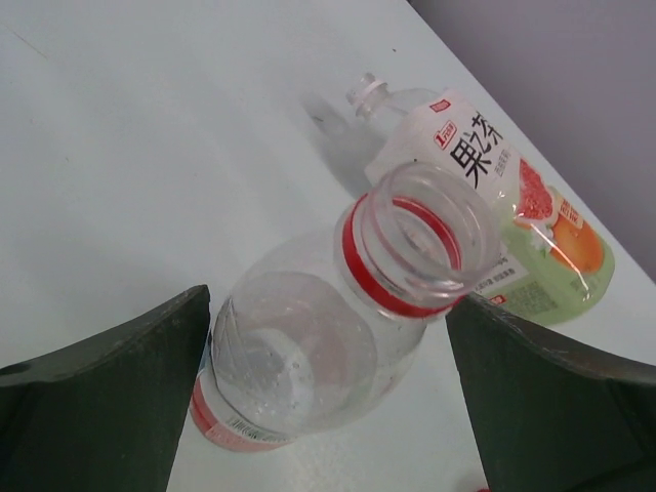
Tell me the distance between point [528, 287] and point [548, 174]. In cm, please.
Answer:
23.8 cm
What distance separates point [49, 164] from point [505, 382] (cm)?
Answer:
25.6 cm
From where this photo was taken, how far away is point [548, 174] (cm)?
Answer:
44.0 cm
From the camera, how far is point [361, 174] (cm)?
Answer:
32.4 cm
